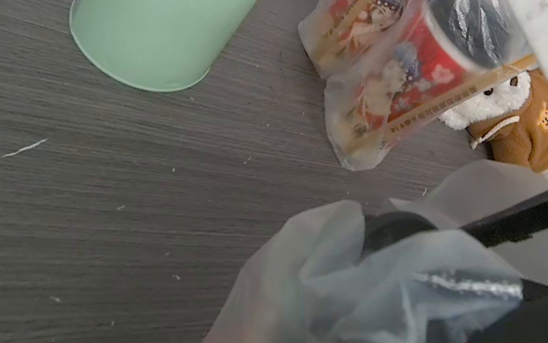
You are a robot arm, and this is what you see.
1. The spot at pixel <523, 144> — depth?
~54.4 cm
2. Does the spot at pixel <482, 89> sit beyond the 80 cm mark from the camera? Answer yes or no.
no
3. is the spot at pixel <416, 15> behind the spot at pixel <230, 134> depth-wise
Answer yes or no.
no
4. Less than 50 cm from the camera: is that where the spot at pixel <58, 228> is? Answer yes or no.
yes
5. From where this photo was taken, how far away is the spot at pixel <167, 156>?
~36.6 cm
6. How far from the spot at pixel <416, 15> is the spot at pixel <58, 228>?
~26.2 cm
